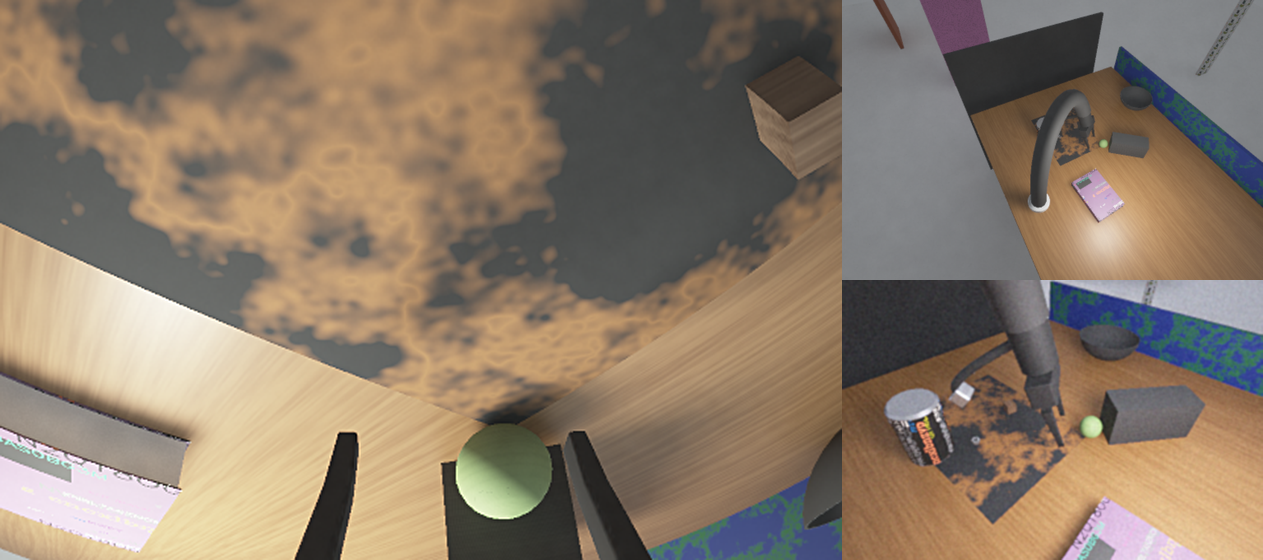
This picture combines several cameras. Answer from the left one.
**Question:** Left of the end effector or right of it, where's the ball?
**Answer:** Right.

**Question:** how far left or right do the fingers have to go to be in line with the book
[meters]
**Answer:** Left 0.181 m.

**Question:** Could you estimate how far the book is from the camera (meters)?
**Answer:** 0.187 m.

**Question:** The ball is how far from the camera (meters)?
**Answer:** 0.189 m.

